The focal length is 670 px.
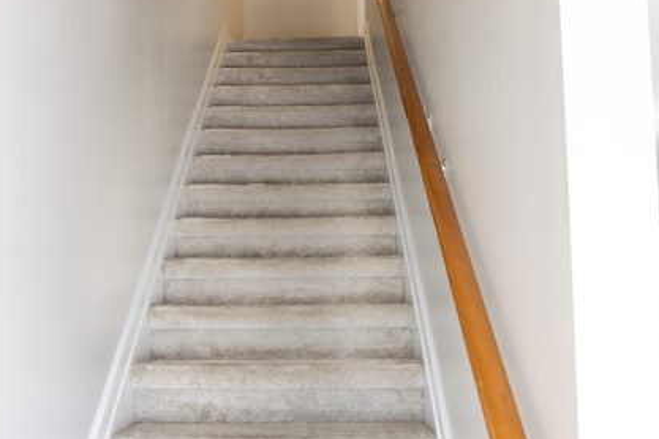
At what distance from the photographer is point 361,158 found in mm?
3517

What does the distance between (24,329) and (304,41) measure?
408cm

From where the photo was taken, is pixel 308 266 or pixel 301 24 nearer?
pixel 308 266

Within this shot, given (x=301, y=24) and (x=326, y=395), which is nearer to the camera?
(x=326, y=395)

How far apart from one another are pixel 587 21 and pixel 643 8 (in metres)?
0.09

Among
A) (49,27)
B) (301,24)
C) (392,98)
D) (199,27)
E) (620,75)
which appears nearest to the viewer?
(620,75)

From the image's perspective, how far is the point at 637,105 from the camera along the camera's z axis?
3.73ft

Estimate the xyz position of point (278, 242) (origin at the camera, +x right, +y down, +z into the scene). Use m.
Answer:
(-0.23, 0.11, 3.07)

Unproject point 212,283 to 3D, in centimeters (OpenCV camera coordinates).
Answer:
(-50, 28, 285)

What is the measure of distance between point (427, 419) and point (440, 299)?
0.42 m

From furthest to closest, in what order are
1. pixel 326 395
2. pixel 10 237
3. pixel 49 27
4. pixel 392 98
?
1. pixel 392 98
2. pixel 326 395
3. pixel 49 27
4. pixel 10 237

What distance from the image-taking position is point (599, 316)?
1.08 meters

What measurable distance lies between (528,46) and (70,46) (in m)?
1.19

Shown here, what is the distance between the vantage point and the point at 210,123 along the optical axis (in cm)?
404

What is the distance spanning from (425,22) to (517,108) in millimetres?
1263

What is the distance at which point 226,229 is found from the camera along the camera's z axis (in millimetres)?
3091

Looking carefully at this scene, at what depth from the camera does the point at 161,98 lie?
2.97 metres

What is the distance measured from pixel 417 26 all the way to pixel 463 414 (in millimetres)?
1604

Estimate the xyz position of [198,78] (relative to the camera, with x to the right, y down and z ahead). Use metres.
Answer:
(-0.78, -0.83, 3.98)

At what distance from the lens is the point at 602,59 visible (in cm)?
114

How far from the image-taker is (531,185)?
4.26 feet

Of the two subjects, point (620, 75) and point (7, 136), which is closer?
point (620, 75)

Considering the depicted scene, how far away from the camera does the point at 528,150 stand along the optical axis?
4.34 ft
